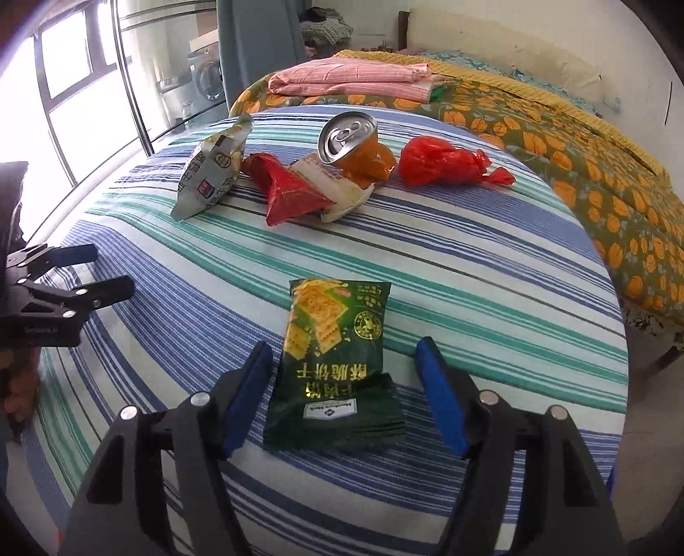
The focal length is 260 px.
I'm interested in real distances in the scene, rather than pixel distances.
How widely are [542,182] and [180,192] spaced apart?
0.39m

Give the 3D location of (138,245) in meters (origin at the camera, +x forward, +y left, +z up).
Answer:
(0.184, 0.184, 0.034)

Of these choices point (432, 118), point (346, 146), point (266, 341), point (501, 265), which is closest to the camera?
point (266, 341)

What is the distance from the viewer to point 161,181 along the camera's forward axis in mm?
262

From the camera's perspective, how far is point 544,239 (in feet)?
0.56

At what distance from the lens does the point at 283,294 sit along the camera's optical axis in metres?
0.15

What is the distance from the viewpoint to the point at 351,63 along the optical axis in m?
0.41

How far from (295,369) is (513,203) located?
23.3 cm

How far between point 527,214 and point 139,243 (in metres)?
0.35

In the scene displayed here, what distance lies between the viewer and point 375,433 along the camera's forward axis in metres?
0.09

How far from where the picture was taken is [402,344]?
12.4cm

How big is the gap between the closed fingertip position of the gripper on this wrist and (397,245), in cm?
8.0

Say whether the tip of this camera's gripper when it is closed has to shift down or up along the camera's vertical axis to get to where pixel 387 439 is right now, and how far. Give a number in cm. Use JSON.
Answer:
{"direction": "down", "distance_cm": 2.3}

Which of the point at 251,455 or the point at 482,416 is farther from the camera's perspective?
the point at 251,455

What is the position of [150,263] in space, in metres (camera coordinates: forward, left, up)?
(0.168, 0.152, 0.015)

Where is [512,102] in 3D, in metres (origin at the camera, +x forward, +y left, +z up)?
(0.500, -0.493, 0.521)

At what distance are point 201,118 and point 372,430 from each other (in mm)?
2557

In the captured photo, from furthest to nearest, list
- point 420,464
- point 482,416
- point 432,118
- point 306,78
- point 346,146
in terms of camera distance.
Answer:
point 306,78, point 432,118, point 346,146, point 420,464, point 482,416

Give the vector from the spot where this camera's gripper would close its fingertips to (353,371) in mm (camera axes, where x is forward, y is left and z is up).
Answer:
(-28, -3, 2)

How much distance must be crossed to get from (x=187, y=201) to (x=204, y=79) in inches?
101.27

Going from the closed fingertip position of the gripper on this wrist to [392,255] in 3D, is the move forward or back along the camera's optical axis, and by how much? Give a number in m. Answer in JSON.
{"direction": "forward", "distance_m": 0.032}

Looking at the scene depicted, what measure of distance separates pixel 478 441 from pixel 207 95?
277.2cm

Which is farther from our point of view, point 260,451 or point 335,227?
point 335,227

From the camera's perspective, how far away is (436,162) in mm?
193

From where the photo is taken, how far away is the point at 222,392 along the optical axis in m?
0.08

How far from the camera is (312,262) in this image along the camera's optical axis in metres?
0.16

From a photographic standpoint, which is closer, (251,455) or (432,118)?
(251,455)
